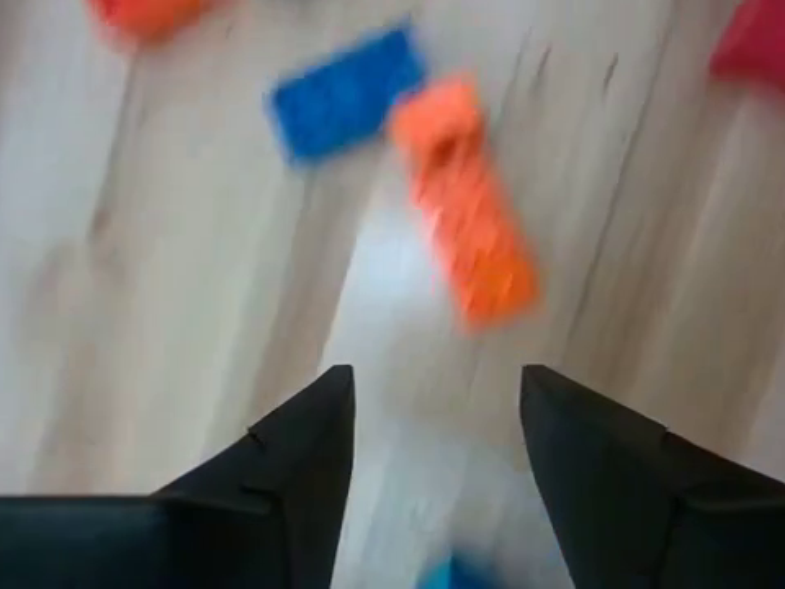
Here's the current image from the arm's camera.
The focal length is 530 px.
the blue block longest visible dimension - 63 mm
required jaw opening for the blue block - 36 mm
